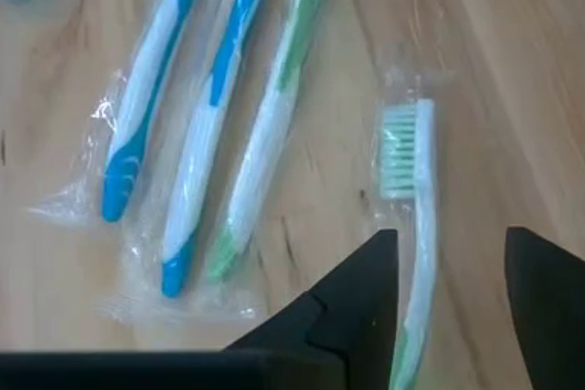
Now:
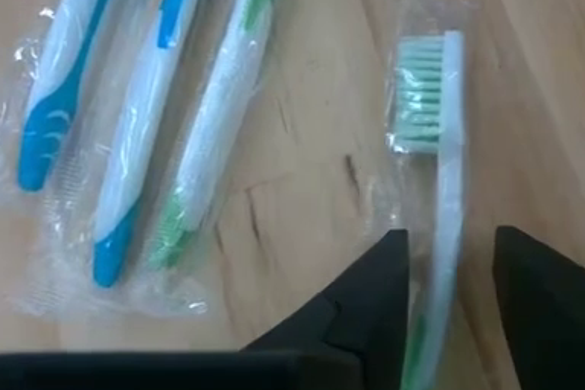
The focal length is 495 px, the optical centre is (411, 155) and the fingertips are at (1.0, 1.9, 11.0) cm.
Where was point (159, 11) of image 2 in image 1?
[210, 75]
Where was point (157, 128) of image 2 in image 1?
[210, 171]
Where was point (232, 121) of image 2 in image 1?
[269, 165]
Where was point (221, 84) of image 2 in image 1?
[261, 136]
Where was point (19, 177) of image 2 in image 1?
[102, 211]
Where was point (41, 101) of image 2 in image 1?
[119, 150]
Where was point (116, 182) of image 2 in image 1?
[179, 214]
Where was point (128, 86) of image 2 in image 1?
[187, 137]
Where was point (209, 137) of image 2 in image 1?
[252, 178]
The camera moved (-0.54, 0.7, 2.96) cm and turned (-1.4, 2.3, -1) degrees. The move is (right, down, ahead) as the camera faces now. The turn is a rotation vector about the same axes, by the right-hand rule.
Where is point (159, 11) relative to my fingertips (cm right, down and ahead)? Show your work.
In image 1: (210, 75)
Lens distortion: small
With the camera's turn undone = (210, 75) rotated by (1.4, -2.3, 1) degrees = (187, 57)
Parallax in y = 57 - 11 = 46 px
Pixels from centre = 57 - 155 = -98 px
Depth = (focal length * move down - pixels from centre * move ahead) / parallax = (495 * 0.7 - (-98) * 2.96) / 46 = (346.5 - (-290.08)) / 46 = 636.58 / 46 = 13.8 cm
Right of the camera = (x - centre x) * depth / focal length = (159 - 411) * 13.8 / 495 = -7.0 cm
Down from the camera = (y - centre y) * depth / focal length = (11 - 155) * 13.8 / 495 = -4.0 cm
Offset = (right, down, depth) - fingertips = (-7.0, -4.0, 13.8) - (1.0, 1.9, 11.0) = (-8.0, -5.9, 2.8) cm
Between the fingers? no
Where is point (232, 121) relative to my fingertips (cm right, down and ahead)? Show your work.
In image 1: (269, 165)
Lens distortion: small
With the camera's turn undone = (269, 165) rotated by (1.4, -2.3, 1) degrees = (247, 150)
Parallax in y = 150 - 121 = 29 px
Pixels from centre = 150 - 155 = -5 px
Depth = (focal length * move down - pixels from centre * move ahead) / parallax = (495 * 0.7 - (-5) * 2.96) / 29 = (346.5 - (-14.8)) / 29 = 361.3 / 29 = 12.5 cm
Right of the camera = (x - centre x) * depth / focal length = (232 - 411) * 12.5 / 495 = -4.5 cm
Down from the camera = (y - centre y) * depth / focal length = (121 - 155) * 12.5 / 495 = -0.9 cm
Offset = (right, down, depth) - fingertips = (-4.5, -0.9, 12.5) - (1.0, 1.9, 11.0) = (-5.5, -2.8, 1.5) cm
Between the fingers? no
